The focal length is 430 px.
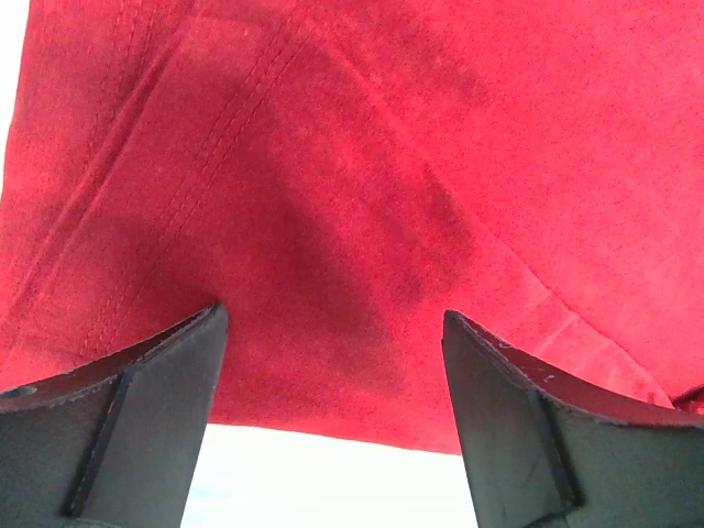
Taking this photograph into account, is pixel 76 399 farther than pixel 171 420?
No

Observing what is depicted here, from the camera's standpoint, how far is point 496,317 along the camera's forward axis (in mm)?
207

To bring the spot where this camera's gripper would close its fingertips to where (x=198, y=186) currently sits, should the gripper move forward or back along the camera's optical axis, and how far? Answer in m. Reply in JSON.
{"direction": "back", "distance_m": 0.021}

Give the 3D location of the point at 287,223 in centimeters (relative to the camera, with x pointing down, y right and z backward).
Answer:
(-1.4, -2.1, -14.5)

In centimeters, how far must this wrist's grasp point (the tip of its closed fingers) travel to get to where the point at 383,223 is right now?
3.9

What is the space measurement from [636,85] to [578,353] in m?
0.148

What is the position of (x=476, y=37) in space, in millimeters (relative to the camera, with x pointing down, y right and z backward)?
(-73, 40, -136)

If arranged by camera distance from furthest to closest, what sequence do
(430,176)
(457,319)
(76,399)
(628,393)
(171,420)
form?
(628,393) → (430,176) → (457,319) → (171,420) → (76,399)

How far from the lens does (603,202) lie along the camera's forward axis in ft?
0.637

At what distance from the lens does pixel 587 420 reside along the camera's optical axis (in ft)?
0.193

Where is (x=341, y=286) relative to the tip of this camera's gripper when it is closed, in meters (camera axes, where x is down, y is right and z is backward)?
(-0.010, 0.003, -0.015)

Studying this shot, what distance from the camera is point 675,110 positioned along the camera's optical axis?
0.181 m

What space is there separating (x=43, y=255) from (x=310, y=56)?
97 millimetres

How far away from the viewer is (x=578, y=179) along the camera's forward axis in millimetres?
182

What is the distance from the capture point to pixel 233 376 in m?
0.172

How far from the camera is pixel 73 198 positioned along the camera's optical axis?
0.393ft

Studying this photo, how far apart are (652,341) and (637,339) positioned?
0.017 m

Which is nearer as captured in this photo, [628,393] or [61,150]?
[61,150]

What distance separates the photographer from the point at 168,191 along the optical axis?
0.415ft

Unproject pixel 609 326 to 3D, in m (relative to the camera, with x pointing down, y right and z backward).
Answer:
(0.034, 0.150, -0.247)

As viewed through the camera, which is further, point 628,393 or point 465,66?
point 628,393

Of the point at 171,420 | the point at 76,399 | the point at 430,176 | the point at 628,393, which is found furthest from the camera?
the point at 628,393

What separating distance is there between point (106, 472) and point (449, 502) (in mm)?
269

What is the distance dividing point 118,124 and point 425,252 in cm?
11.3

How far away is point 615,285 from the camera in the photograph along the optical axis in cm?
22.8

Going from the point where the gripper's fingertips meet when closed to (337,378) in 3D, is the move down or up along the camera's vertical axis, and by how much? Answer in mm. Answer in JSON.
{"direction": "down", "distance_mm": 32}

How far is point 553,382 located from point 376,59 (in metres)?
0.101
